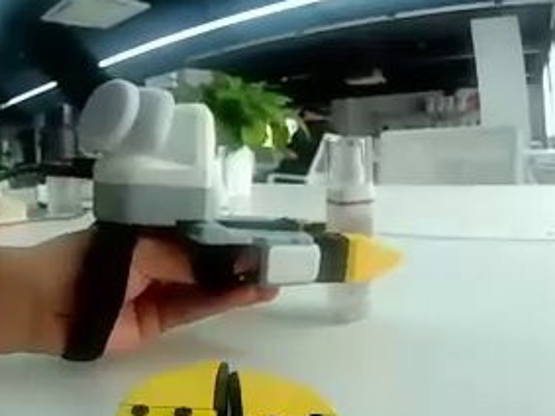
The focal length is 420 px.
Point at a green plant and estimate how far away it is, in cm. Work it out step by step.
Pixel: (253, 116)
Endpoints: (224, 74), (269, 145)
Size in the image = √((269 - 224)² + (145 - 74)²) = 84 px
Real size ≈ 20.2 cm
Distance from the camera = focal length · real size / size in the image = 420 · 20.2 / 84 = 101.0 cm
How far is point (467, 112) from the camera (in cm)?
482.6
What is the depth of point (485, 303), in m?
0.25
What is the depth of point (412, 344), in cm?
21.3
